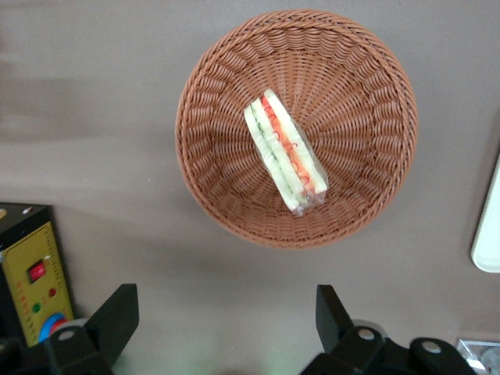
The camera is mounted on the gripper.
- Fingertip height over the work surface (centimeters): 29
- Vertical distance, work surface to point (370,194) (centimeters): 4
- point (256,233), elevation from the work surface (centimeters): 5
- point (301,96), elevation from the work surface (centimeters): 2
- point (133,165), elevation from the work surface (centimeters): 0
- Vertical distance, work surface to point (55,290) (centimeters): 4
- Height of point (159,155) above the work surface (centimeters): 0
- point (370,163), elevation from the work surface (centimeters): 2
